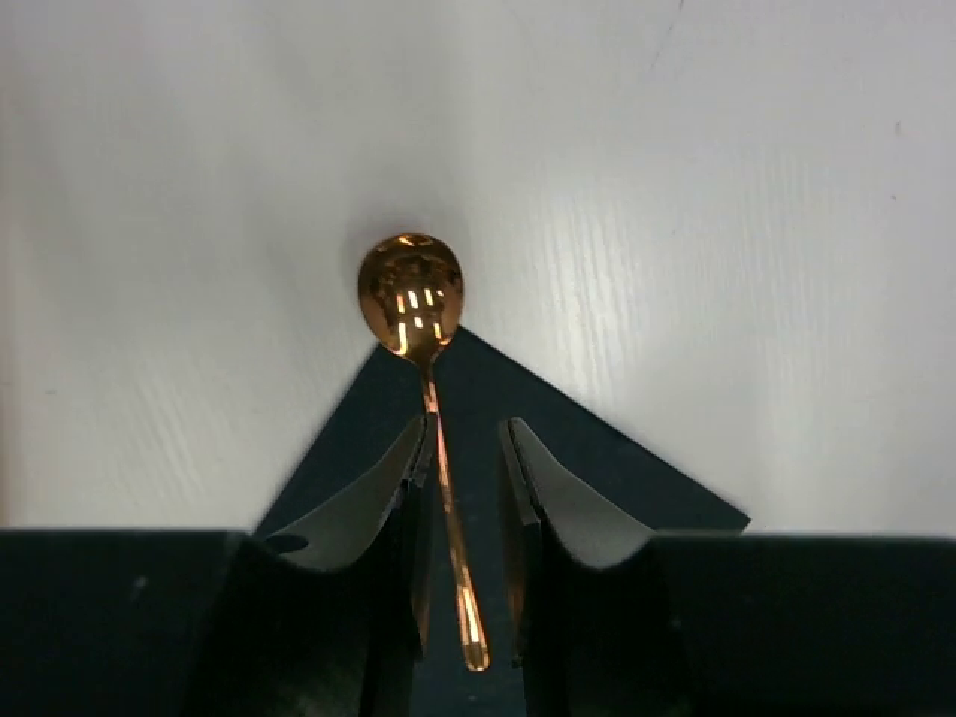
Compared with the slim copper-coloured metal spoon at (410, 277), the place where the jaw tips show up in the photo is lower.
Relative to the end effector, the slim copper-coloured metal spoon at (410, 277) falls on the left.
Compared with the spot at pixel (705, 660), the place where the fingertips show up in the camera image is higher.
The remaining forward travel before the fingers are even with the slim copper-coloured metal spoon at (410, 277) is 73mm.
